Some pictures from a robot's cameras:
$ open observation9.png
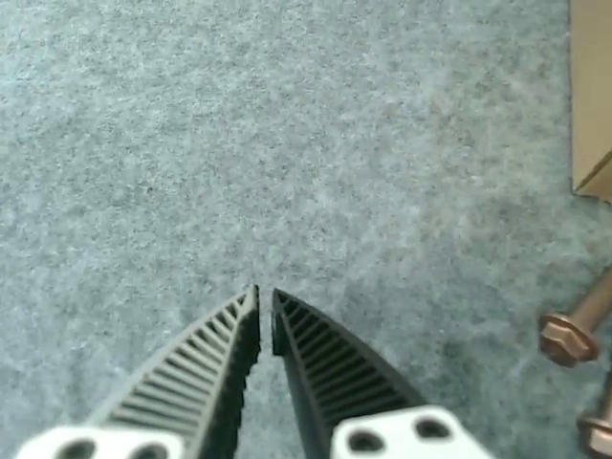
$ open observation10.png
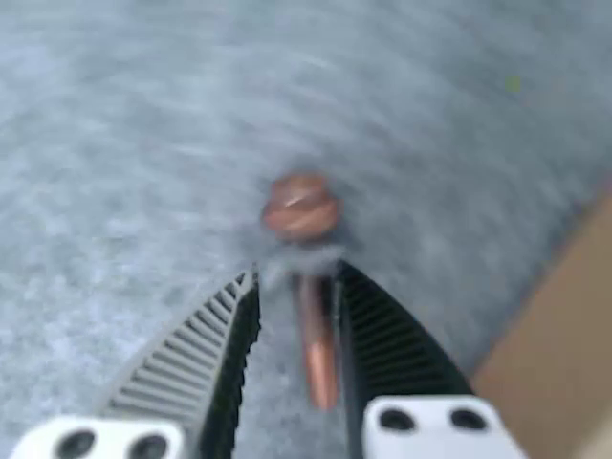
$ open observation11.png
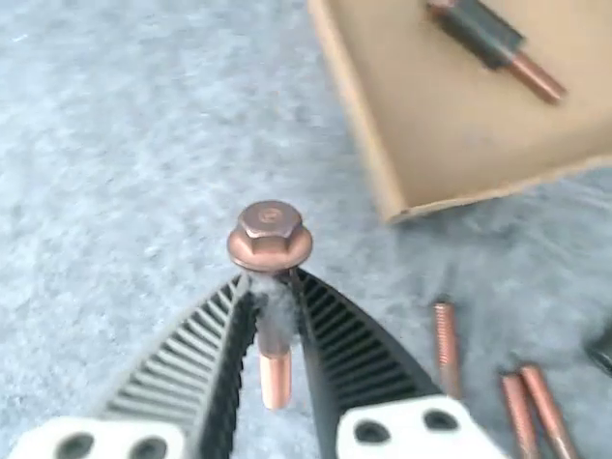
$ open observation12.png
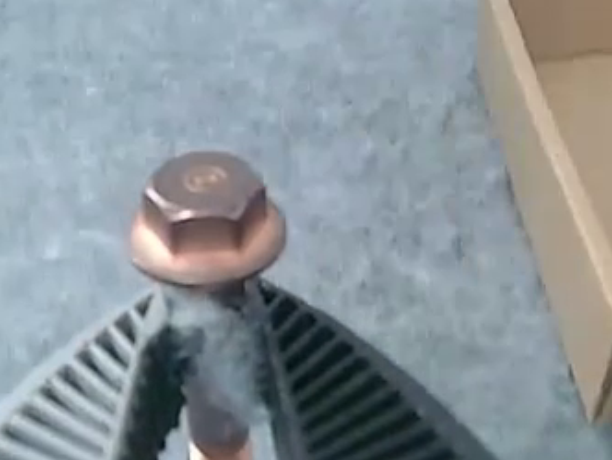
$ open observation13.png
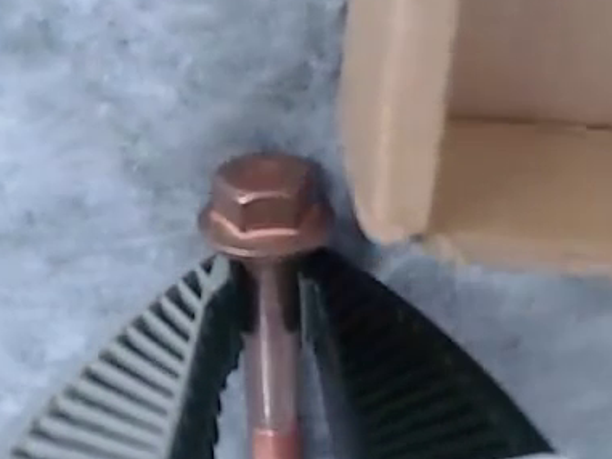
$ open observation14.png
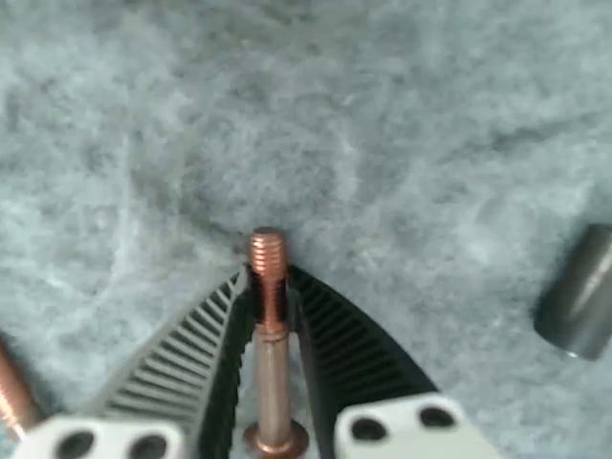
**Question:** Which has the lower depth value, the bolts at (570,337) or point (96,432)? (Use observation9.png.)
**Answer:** point (96,432)

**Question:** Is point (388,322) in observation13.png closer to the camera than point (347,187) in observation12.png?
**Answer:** yep

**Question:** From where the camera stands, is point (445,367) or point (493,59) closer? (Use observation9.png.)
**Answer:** point (445,367)

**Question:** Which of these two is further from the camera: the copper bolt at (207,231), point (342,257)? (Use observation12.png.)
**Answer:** point (342,257)

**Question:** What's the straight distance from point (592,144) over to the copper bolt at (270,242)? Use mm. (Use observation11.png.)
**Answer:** 194

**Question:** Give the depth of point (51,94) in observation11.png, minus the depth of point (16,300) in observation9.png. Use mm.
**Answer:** 67

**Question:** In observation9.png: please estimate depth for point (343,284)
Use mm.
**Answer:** 163

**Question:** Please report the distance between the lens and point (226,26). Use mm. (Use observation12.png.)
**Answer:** 321

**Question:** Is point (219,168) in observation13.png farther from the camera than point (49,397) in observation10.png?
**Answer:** nope

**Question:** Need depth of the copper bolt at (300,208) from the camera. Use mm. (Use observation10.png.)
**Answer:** 108

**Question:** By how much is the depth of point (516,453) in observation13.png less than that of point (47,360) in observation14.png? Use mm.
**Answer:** 39

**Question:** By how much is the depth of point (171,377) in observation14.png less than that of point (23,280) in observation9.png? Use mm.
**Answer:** 86

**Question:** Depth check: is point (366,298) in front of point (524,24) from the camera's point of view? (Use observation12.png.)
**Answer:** yep

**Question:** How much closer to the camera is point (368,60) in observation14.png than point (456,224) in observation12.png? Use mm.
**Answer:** 151

